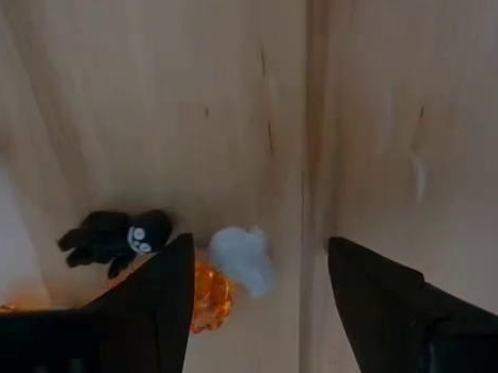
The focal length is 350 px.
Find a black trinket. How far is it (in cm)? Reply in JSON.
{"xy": [117, 237], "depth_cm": 10.4}
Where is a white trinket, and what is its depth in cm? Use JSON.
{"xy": [244, 259], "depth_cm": 11.2}
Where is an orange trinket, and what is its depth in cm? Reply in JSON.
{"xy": [208, 296], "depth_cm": 11.2}
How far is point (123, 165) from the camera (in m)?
0.104
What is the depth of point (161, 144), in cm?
10.1
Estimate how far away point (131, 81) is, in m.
0.094
